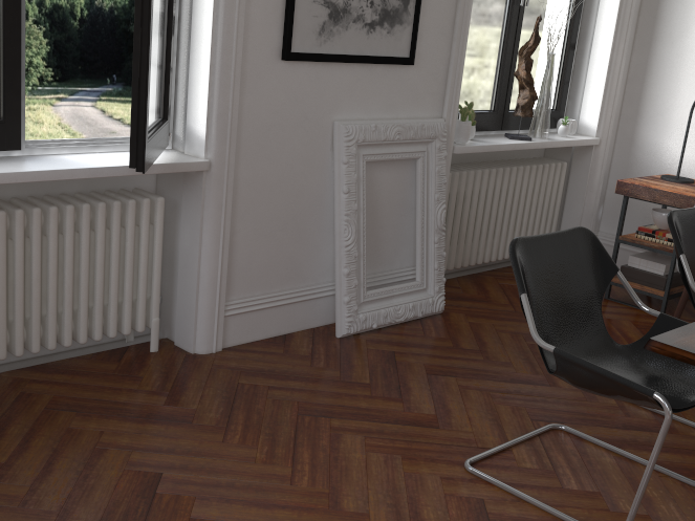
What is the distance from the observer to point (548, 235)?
3.43 m

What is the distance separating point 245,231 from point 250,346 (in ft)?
1.84

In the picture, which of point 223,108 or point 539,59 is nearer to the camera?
point 223,108

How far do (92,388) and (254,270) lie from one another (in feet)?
3.23

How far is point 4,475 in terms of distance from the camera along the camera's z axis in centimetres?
302

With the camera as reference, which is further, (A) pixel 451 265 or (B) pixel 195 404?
(A) pixel 451 265

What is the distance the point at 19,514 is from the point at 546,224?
4.42m

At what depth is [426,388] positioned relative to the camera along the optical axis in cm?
415

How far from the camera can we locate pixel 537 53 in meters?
6.06

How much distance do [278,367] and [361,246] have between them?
835 millimetres

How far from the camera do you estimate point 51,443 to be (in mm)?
3265

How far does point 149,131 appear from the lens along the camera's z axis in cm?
363

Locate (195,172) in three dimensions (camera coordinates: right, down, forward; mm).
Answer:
(-667, -386, 4056)

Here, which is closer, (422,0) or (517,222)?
(422,0)

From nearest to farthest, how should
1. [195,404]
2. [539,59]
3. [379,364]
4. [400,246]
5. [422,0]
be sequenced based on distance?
[195,404]
[379,364]
[422,0]
[400,246]
[539,59]

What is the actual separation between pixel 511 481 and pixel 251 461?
94cm

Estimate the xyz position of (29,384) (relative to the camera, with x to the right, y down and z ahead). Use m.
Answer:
(-1.30, 0.51, 3.73)

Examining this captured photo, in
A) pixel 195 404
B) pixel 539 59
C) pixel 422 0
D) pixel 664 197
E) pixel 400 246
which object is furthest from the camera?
pixel 539 59

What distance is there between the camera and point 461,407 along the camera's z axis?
157 inches

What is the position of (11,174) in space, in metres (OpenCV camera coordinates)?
(-1.23, -0.31, 3.34)

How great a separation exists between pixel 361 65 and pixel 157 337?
5.35ft

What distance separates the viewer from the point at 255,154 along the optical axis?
4198mm

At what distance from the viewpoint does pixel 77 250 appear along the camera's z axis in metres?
3.86
